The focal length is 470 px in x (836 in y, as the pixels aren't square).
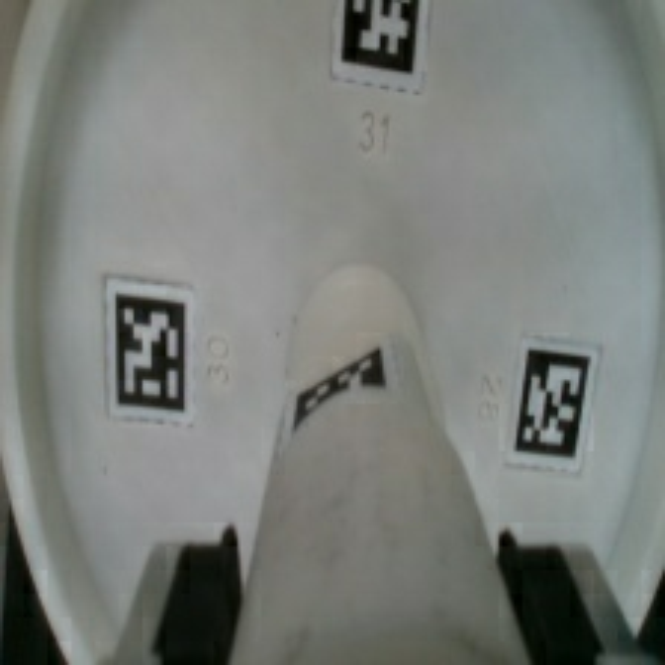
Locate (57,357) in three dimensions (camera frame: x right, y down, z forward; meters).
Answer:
(-0.083, 0.005, 0.141)

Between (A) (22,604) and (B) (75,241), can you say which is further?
(A) (22,604)

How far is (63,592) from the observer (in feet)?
0.48

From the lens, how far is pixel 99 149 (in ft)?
0.43

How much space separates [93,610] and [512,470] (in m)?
0.14

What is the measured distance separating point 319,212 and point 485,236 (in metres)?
0.05

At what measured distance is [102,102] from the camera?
130mm

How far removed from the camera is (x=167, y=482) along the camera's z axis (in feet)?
0.50

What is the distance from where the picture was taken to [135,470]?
151 mm

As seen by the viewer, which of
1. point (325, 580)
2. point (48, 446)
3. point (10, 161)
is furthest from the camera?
point (48, 446)

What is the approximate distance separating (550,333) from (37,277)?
0.15 m

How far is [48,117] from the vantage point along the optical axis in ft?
0.40

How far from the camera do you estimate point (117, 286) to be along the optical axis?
140mm

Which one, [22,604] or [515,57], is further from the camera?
[22,604]

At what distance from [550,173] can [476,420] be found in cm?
4.8

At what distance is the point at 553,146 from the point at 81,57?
13.1cm

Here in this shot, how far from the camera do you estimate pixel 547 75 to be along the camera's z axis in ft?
0.44

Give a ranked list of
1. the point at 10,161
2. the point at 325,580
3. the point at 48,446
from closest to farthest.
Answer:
the point at 325,580
the point at 10,161
the point at 48,446

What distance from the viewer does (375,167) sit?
0.449 ft

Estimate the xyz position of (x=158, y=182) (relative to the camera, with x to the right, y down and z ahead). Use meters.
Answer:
(-0.051, -0.023, 0.135)

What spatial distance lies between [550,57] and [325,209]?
0.07 metres

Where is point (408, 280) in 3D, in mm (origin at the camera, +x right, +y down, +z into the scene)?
(22, -8, 143)

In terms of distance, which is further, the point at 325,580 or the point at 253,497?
the point at 253,497
